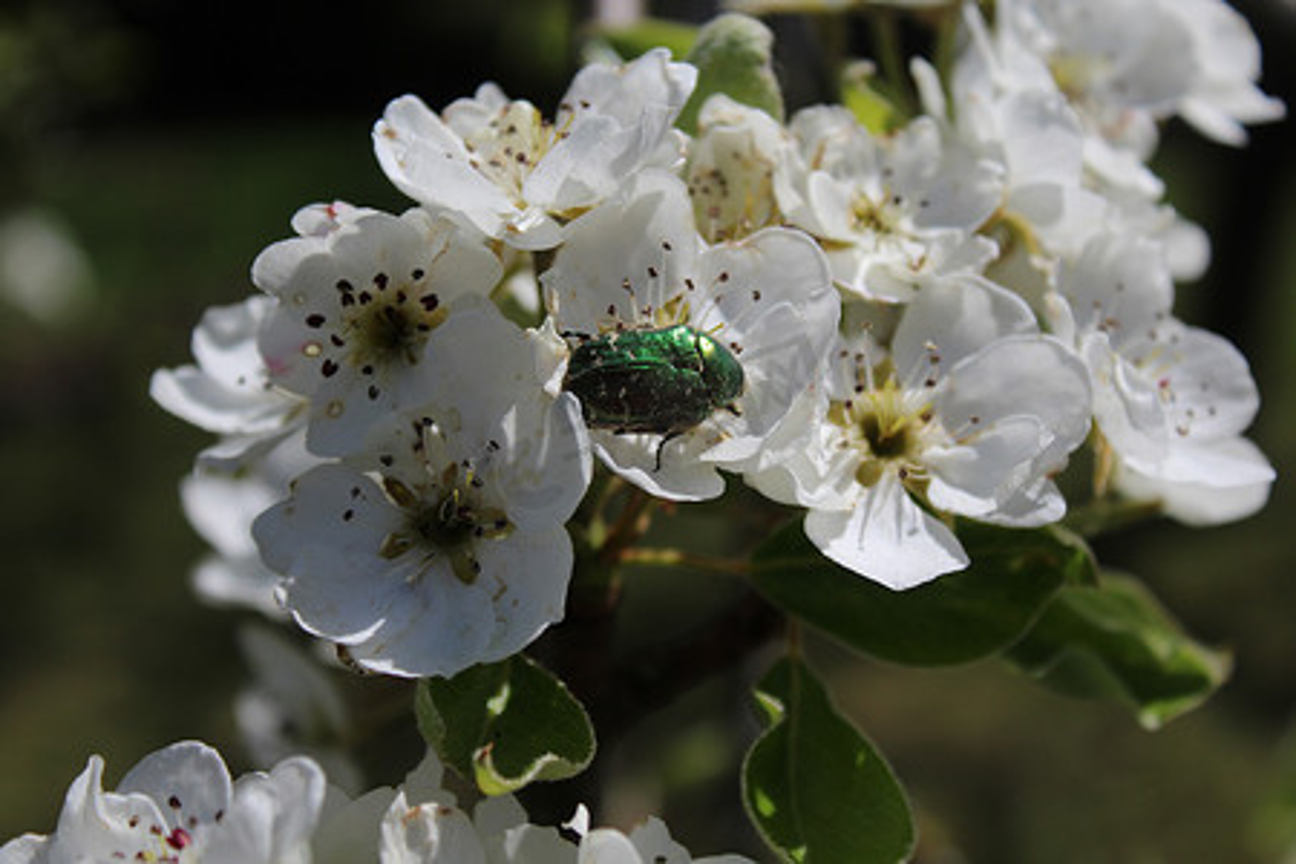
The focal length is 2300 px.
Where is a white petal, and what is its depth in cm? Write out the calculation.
Location: (888, 540)
Opposite edges: (807, 519), (966, 557)
Size in pixels = sqrt((966 - 807)^2 + (557 - 519)^2) = 163 px
Real size ≈ 1.5 cm
Distance from the camera = focal length * real size / size in pixels = 2300 * 1.5 / 163 = 21.2 cm
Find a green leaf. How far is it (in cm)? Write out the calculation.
Location: (928, 606)
Opposite edges: (770, 600), (1090, 577)
Size in pixels = sqrt((1090 - 770)^2 + (600 - 577)^2) = 321 px
Real size ≈ 3.2 cm
Distance from the camera = focal length * real size / size in pixels = 2300 * 3.2 / 321 = 22.9 cm
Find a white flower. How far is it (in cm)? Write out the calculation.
Location: (442, 514)
Opposite edges: (349, 652), (551, 347)
Size in pixels = sqrt((551 - 349)^2 + (652 - 347)^2) = 366 px
Real size ≈ 3.4 cm
Distance from the camera = focal length * real size / size in pixels = 2300 * 3.4 / 366 = 21.4 cm
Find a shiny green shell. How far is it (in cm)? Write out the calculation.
Location: (652, 378)
Opposite edges: (563, 381), (741, 378)
Size in pixels = sqrt((741 - 563)^2 + (381 - 378)^2) = 178 px
Real size ≈ 1.6 cm
Distance from the camera = focal length * real size / size in pixels = 2300 * 1.6 / 178 = 20.7 cm
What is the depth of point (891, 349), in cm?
23.2
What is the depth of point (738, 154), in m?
0.230
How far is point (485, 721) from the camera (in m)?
0.211
